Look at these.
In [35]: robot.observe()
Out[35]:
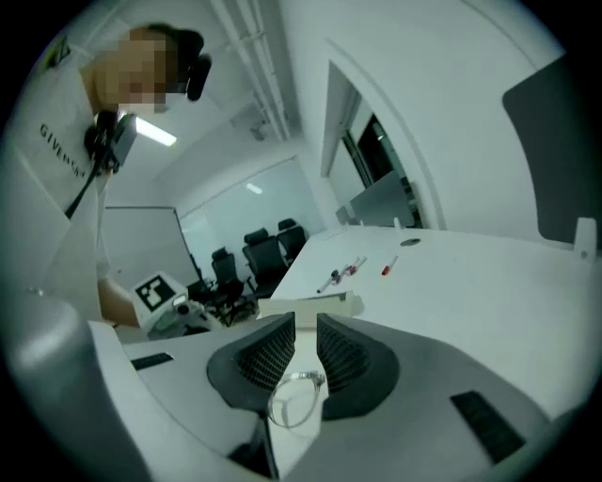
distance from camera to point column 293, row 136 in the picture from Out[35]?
Roughly 2.62 m.
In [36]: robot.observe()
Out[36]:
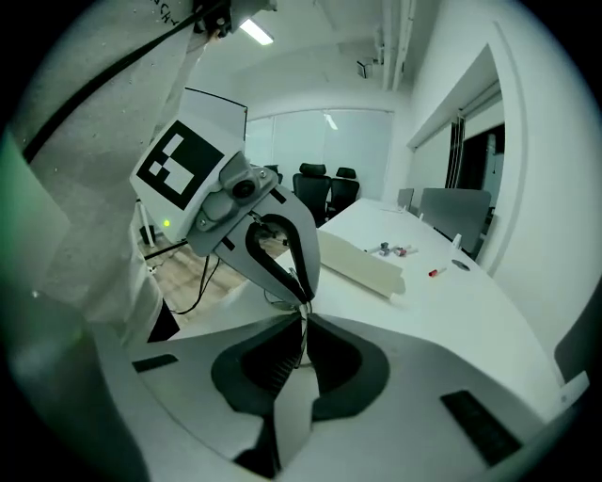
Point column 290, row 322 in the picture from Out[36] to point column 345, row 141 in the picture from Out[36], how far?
Roughly 2.98 m.
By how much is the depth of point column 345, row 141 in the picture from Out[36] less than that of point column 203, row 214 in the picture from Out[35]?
0.68 m.
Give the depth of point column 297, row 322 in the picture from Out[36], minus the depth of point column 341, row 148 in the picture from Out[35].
-1.39 m.
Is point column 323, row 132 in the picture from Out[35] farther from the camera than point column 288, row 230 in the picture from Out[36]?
Yes.
